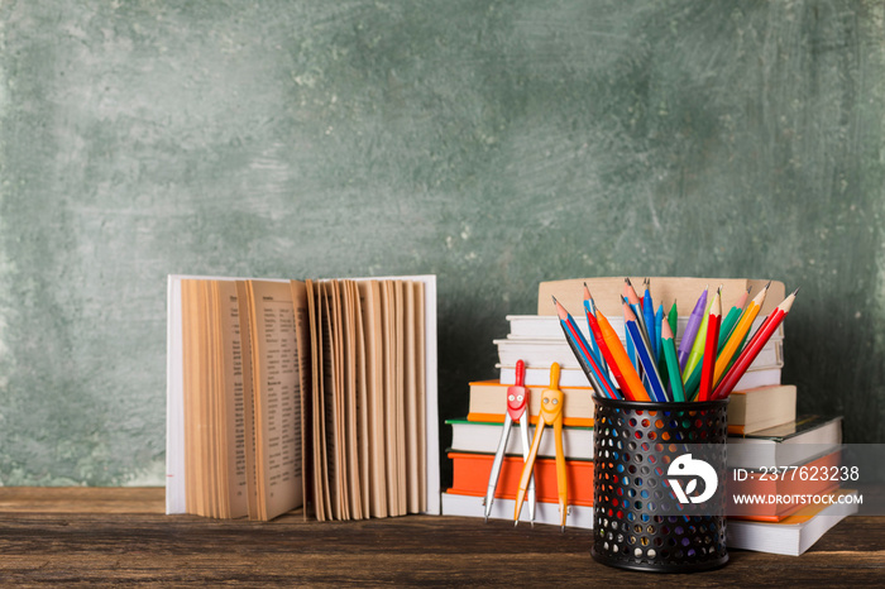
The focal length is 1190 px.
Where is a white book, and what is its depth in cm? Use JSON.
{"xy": [582, 379], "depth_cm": 81.5}
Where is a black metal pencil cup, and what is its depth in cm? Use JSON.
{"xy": [660, 485], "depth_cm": 71.1}
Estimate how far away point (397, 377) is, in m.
0.84
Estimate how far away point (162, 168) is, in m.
0.97
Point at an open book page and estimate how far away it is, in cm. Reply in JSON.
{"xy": [317, 402], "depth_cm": 81.9}
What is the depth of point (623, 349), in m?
0.72
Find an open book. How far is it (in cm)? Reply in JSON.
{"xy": [302, 397], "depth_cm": 81.8}
